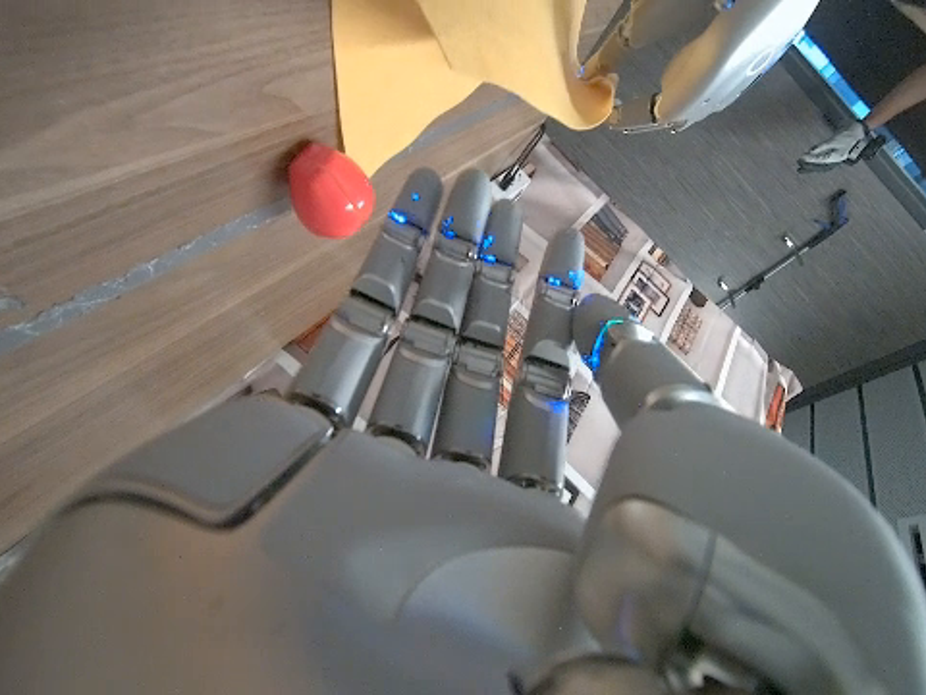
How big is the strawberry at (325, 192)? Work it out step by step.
Physical size: about 5.6 cm
Opposite edges: (299, 220), (356, 162)
Size in pixels = sqrt((356 - 299)^2 + (220 - 162)^2) = 81 px
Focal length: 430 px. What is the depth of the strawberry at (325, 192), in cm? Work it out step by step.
Distance = focal length * physical size / size in pixels = 430 * 5.6 / 81 = 29.7 cm
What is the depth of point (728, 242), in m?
1.851
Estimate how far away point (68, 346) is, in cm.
26.5
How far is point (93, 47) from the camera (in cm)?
16.2
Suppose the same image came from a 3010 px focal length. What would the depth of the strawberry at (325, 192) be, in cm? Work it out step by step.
Distance = focal length * physical size / size in pixels = 3010 * 5.6 / 81 = 208.1 cm
